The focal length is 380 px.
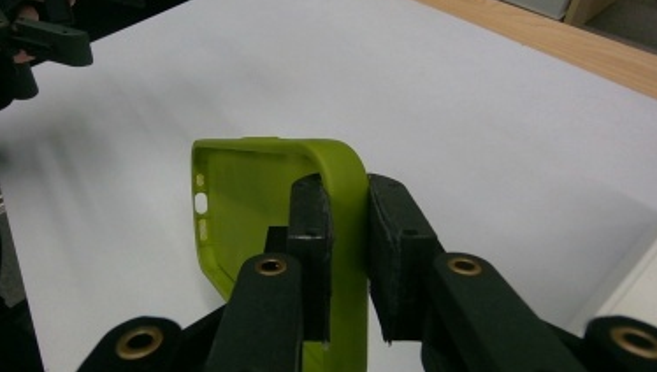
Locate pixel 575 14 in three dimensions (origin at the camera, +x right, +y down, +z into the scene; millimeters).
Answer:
(862, -600, 1360)

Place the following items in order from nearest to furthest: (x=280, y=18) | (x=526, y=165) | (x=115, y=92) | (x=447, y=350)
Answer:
(x=447, y=350) < (x=526, y=165) < (x=115, y=92) < (x=280, y=18)

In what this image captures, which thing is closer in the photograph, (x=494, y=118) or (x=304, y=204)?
(x=304, y=204)

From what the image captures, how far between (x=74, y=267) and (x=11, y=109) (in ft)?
0.867

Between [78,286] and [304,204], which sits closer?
[304,204]

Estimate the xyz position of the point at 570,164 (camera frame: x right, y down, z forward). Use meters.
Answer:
(0.188, -0.017, 0.304)

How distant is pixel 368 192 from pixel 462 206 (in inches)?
8.56

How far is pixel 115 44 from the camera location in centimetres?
48.9

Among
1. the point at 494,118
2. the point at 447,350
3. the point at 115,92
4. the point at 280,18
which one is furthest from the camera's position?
the point at 280,18

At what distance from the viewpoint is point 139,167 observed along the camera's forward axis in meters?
0.343

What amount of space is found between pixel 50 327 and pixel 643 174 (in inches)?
17.37

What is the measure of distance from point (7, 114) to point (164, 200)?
26.2cm

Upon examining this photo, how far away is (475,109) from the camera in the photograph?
1.153 feet

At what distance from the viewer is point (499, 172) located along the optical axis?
0.304m

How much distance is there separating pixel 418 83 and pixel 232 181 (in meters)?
0.266

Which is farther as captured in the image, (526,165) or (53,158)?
(53,158)

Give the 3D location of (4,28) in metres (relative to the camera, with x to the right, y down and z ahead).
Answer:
(-0.196, -0.095, 0.219)

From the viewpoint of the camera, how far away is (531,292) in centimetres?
24.4

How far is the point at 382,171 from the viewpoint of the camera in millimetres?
317

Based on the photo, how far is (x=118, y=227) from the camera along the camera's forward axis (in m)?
0.304

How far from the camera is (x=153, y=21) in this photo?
51.8cm

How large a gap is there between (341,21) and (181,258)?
342mm

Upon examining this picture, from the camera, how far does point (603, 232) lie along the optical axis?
0.265 metres
